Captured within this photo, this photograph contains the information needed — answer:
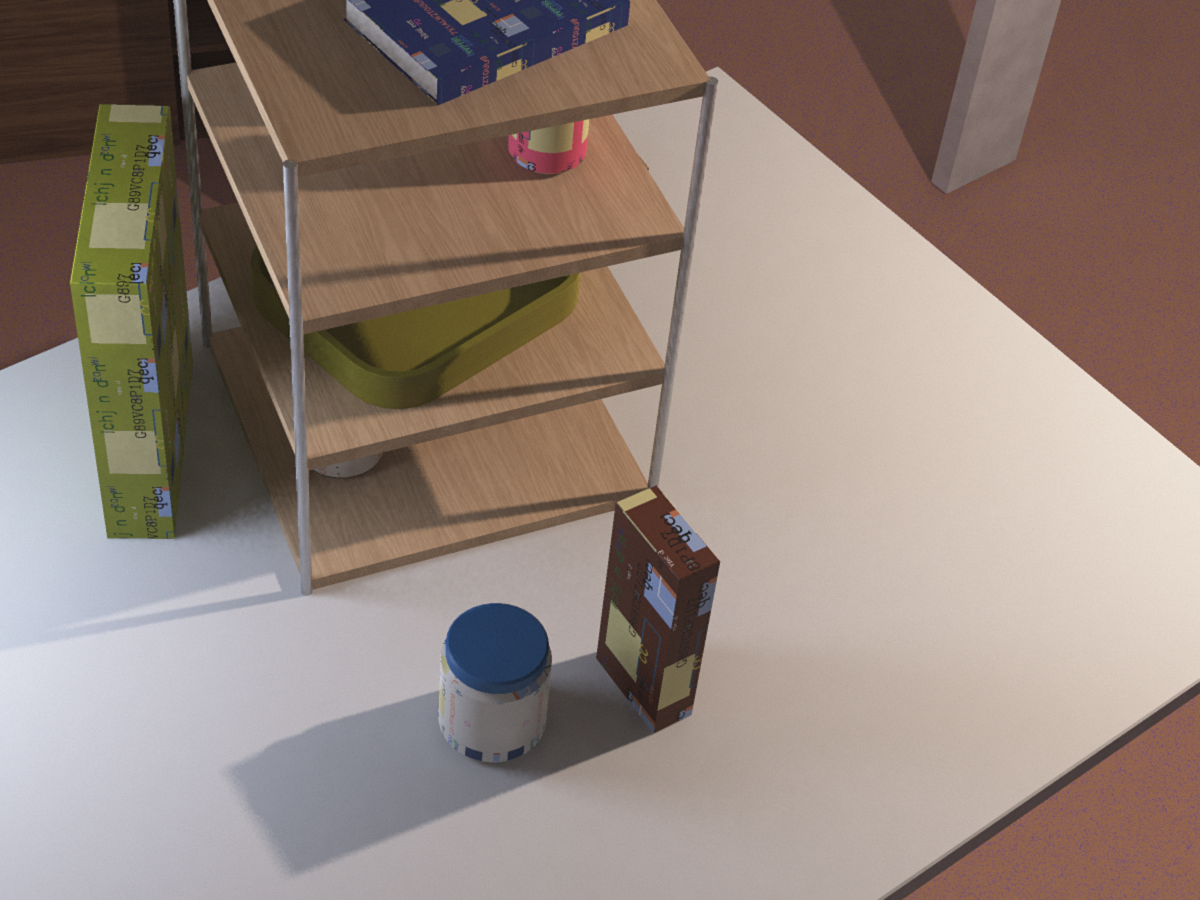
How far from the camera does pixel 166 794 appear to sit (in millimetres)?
1644

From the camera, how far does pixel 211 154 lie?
3523 millimetres

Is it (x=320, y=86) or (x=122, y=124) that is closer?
(x=320, y=86)

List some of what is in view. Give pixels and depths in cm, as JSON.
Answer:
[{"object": "jar", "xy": [494, 682], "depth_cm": 161.0}]

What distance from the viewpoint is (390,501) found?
1.845 meters

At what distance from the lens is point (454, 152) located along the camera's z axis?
170.0 centimetres

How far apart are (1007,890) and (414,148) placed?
1.568 meters

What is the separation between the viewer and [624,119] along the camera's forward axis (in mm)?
2246

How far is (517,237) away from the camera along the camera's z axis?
5.374ft

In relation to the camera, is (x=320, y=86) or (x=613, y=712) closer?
(x=320, y=86)

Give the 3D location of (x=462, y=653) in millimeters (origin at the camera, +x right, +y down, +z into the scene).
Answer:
(-105, 156, 1625)

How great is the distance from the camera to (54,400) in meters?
1.912

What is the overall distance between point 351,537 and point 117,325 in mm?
299

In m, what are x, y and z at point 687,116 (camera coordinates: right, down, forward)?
(0.093, -0.355, 2.258)

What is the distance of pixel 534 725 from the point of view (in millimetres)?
1668

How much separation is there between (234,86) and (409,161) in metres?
0.169

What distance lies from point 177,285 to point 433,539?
1.011ft

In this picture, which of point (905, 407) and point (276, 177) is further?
point (905, 407)
